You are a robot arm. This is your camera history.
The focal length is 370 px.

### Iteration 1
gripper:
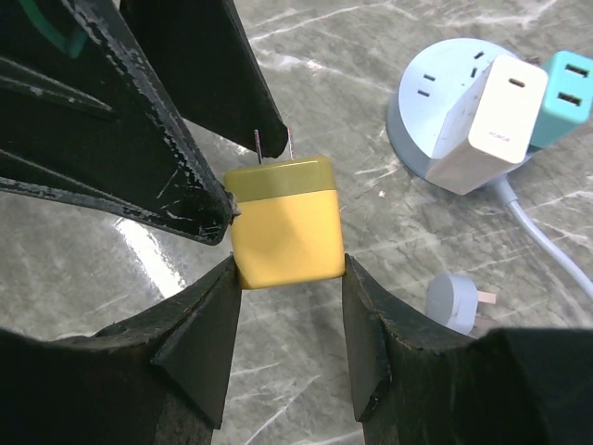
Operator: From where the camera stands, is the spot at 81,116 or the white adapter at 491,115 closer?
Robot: the spot at 81,116

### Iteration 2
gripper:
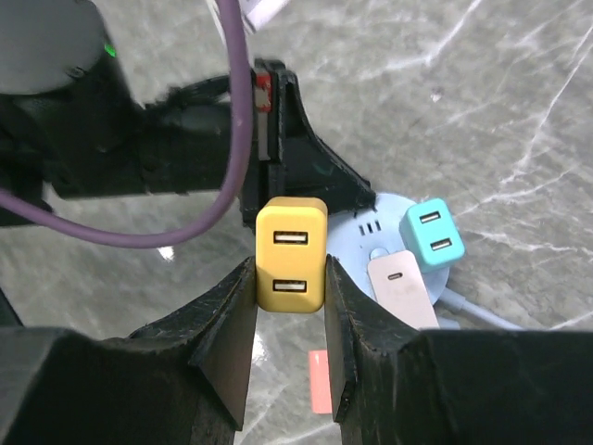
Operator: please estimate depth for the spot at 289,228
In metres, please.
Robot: approx. 0.128m
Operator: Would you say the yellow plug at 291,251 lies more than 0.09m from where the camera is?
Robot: yes
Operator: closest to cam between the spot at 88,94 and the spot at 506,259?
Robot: the spot at 88,94

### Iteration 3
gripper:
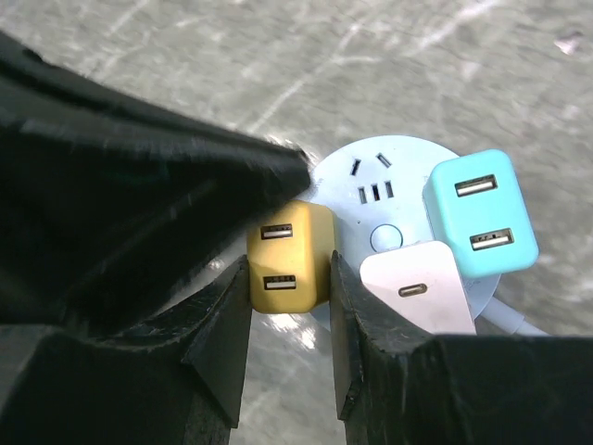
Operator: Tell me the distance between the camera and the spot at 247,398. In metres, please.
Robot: approx. 0.193m
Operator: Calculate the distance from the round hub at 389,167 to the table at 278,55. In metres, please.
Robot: approx. 0.096m
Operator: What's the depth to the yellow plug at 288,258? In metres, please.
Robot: approx. 0.126m
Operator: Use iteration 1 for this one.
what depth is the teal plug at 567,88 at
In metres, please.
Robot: approx. 0.191m
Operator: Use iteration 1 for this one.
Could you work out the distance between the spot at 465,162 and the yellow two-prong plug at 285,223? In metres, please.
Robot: approx. 0.111m
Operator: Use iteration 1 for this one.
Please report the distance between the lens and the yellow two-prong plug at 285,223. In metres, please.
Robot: approx. 0.130m
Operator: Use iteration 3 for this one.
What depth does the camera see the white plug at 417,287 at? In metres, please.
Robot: approx. 0.095m
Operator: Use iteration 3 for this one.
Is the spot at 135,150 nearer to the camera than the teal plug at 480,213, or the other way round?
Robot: the spot at 135,150
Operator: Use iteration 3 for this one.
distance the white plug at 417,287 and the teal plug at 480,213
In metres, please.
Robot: approx. 0.050m
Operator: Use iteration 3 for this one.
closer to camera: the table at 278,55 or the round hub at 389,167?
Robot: the round hub
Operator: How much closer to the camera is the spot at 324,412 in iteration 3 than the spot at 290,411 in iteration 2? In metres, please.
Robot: 0.096m
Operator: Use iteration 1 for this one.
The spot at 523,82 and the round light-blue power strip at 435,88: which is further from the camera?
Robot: the round light-blue power strip at 435,88
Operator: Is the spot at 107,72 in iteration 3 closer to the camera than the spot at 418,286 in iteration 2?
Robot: no
